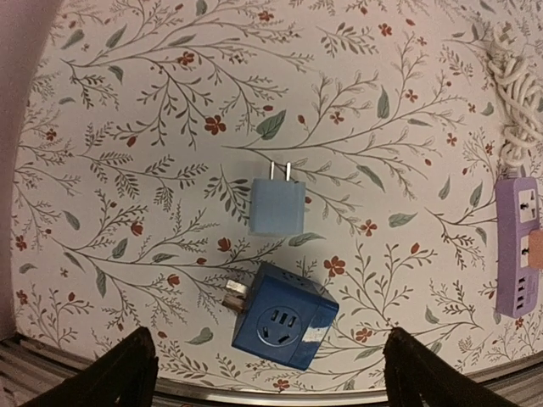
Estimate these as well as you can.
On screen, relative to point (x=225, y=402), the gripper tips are higher.
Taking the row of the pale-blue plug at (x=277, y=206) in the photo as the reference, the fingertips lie below it.
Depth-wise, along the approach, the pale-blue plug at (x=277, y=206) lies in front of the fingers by 5 inches.
